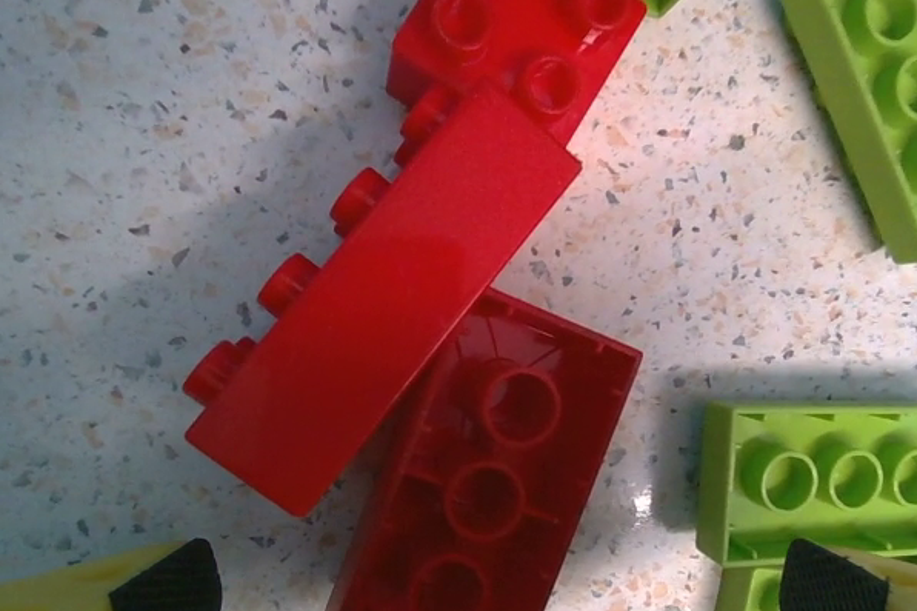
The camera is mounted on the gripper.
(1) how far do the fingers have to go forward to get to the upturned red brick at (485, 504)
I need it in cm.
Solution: 1 centimetre
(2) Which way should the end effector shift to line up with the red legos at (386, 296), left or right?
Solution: Left
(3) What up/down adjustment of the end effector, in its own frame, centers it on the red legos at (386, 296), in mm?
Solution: 43 millimetres up
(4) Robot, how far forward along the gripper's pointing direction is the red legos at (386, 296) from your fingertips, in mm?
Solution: 8 millimetres
